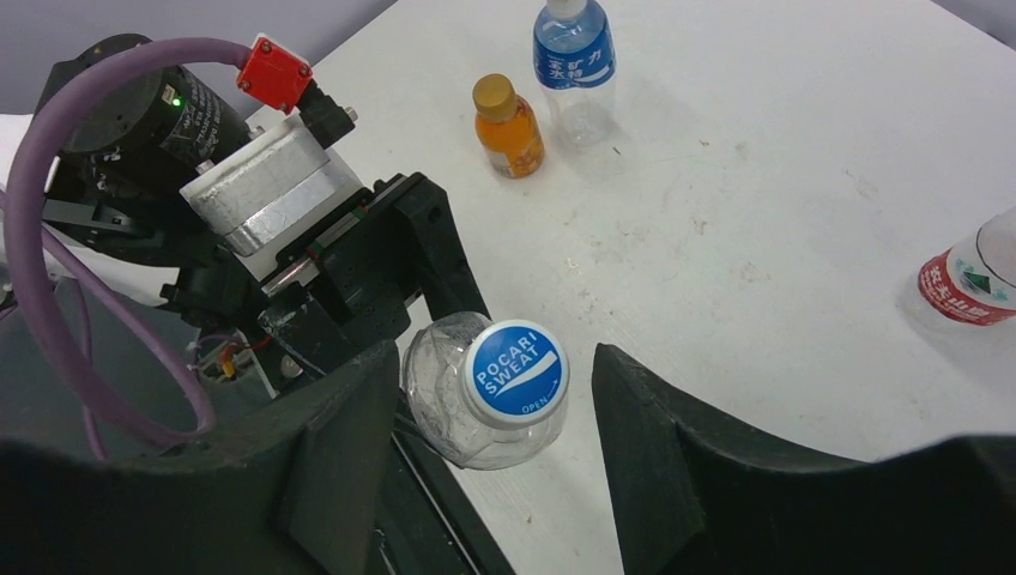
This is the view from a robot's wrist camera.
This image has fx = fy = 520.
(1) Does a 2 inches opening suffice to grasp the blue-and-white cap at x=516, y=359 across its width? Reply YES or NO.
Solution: YES.
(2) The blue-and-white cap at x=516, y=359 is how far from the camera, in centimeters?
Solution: Approx. 14.3 centimeters.
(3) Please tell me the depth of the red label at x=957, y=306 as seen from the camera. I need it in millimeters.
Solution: Approx. 396 millimeters.
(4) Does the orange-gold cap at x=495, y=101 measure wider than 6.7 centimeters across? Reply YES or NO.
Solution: NO.
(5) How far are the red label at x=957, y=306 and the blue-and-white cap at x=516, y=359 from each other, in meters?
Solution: Approx. 0.429 meters.
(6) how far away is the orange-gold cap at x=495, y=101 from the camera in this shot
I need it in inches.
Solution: Approx. 19.3 inches.
